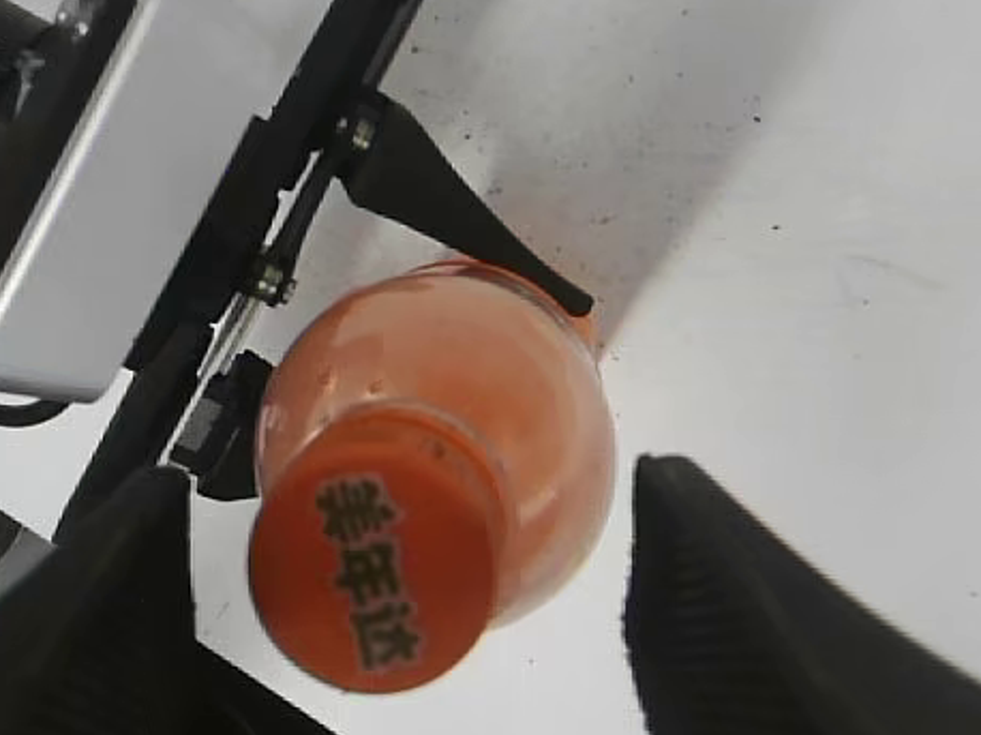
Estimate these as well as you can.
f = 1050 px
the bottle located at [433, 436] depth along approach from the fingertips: 0.7 cm
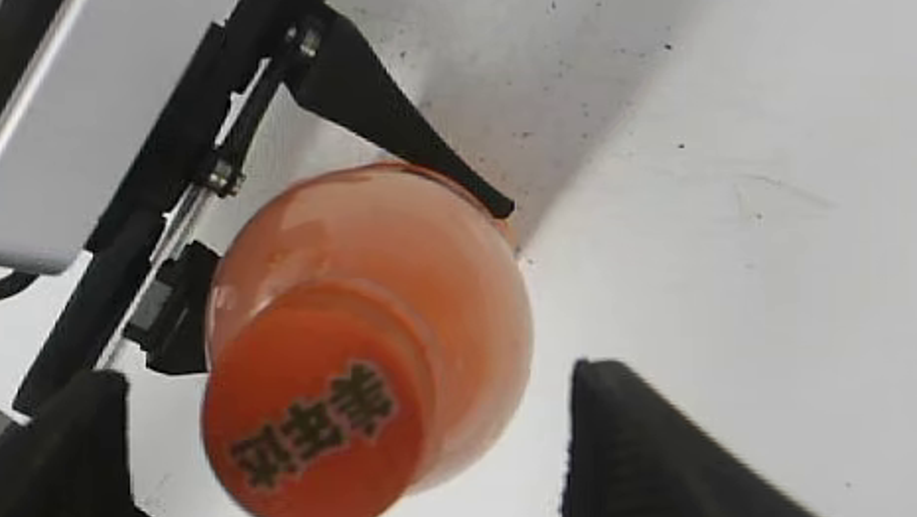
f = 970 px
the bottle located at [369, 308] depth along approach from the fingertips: 1.0 cm
